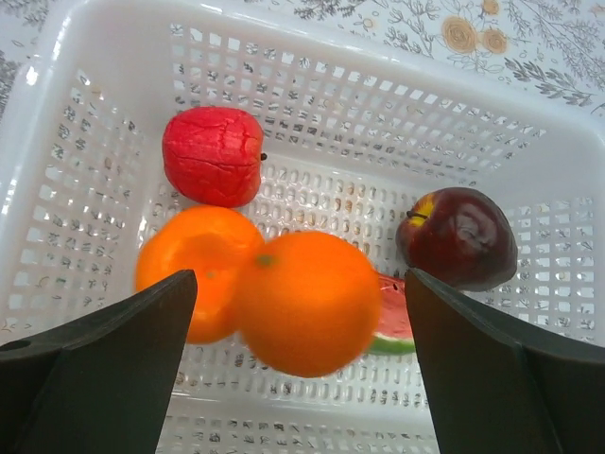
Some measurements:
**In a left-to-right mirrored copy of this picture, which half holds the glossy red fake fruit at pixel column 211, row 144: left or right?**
right

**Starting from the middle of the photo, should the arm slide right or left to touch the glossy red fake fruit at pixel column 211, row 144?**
left

